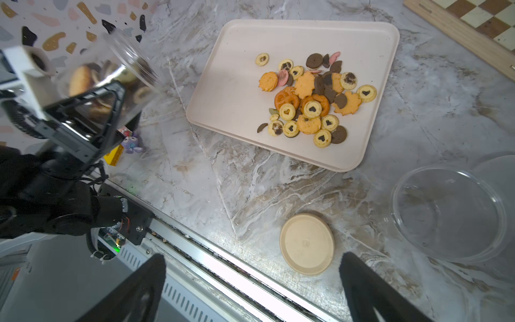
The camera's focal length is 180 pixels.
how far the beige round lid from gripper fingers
20.7 centimeters
